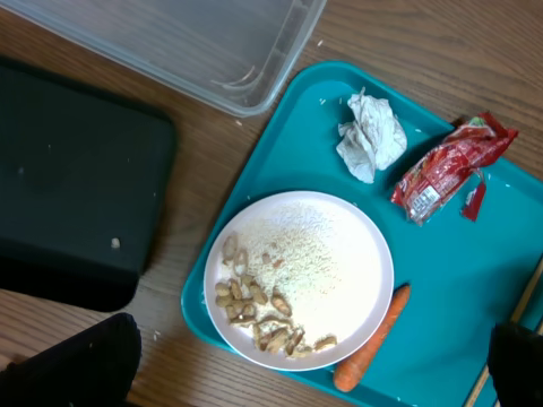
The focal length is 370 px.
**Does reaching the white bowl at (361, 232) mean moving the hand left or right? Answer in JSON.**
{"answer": "right"}

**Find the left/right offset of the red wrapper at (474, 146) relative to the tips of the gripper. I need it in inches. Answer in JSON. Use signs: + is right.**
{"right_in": 6.0}

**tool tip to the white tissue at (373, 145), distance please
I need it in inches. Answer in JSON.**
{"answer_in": 9.9}

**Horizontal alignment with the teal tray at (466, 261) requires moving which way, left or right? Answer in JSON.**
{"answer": "right"}

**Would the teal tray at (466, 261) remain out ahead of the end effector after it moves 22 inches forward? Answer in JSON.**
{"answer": false}

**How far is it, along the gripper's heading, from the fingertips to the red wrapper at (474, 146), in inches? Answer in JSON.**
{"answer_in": 10.6}

